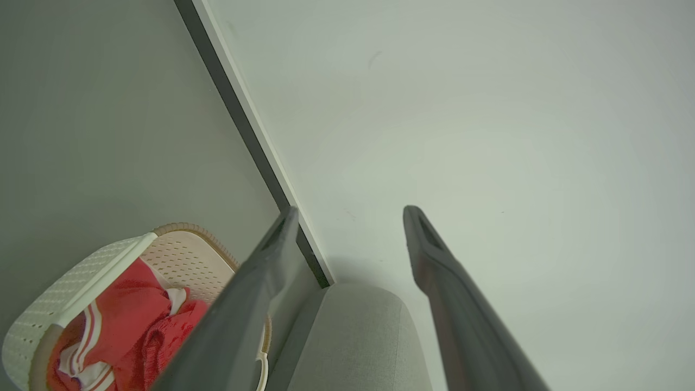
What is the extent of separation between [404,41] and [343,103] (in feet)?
0.544

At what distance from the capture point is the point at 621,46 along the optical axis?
0.418 metres

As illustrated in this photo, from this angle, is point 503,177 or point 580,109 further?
point 503,177

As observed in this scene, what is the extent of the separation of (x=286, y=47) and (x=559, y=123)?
1.856ft

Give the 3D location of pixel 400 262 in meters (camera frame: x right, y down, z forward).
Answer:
(0.166, 0.173, 0.833)

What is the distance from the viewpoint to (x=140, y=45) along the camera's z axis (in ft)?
1.464

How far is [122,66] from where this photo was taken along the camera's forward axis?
41.8 cm

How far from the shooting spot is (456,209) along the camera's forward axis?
2.226 ft

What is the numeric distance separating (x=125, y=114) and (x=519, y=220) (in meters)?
0.862

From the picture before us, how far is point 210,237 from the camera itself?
383 millimetres

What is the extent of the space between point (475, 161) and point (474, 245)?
266mm

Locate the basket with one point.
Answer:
(81,282)

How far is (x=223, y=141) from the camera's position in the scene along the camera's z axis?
0.613 metres

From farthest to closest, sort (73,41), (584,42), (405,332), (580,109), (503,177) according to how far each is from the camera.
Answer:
1. (405,332)
2. (503,177)
3. (580,109)
4. (584,42)
5. (73,41)

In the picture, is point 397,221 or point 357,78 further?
point 397,221

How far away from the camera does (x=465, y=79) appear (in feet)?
1.632

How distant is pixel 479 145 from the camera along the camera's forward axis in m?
0.569

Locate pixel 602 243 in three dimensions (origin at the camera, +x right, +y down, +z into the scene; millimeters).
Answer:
(669, 94, 663)
